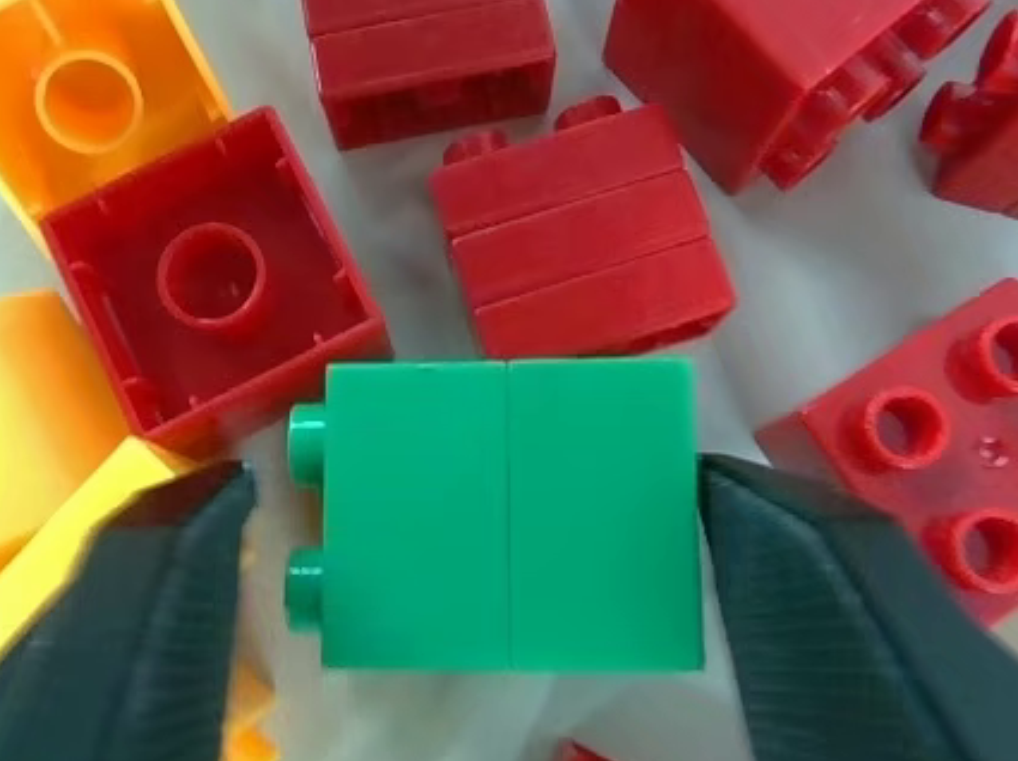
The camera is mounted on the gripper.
**Question:** Looking at this photo, what's the depth of the green block seen at 501,518? (Unit: cm)
**Answer:** Roughly 9.7 centimetres

**Question:** width check, the green block seen at 501,518 vs 8 centimetres: is it wider
(yes/no)
**Answer:** No

